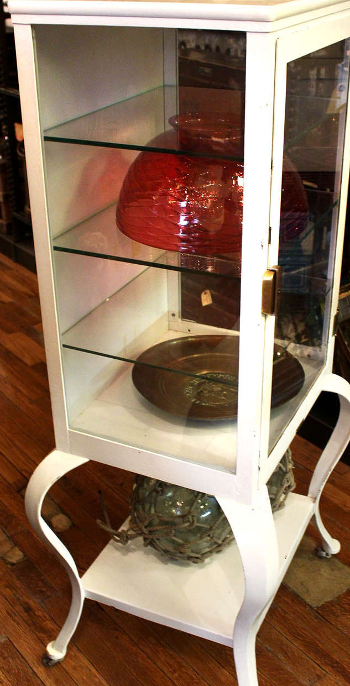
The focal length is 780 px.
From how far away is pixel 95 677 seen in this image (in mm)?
1535

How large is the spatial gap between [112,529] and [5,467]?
2.27ft

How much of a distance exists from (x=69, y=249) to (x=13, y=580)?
893 millimetres

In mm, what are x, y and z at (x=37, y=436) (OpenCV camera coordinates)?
(-403, 276, 2280)

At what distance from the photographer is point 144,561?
1.60m

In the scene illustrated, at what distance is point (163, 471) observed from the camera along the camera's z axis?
1283mm

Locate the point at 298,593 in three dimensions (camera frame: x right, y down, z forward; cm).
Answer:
(28, 56, 172)

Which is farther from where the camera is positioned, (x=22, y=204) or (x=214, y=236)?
(x=22, y=204)

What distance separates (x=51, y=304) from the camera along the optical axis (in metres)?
1.26

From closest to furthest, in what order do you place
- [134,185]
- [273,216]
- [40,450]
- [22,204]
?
[273,216]
[134,185]
[40,450]
[22,204]

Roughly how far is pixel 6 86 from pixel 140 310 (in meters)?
2.20

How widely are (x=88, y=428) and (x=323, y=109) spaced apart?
0.66m

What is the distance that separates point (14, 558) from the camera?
1835 millimetres

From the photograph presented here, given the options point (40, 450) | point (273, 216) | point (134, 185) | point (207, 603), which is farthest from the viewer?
point (40, 450)

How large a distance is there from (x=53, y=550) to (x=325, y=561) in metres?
0.71

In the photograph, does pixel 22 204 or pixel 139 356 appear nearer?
pixel 139 356

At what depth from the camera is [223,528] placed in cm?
153

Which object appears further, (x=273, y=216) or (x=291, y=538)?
(x=291, y=538)

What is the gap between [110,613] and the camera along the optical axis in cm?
170

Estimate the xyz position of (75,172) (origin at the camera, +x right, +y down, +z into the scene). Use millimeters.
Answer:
(-158, -271, 1236)

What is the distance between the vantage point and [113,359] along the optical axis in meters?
1.35

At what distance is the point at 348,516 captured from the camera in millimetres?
1948

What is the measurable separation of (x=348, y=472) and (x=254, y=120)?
136 centimetres
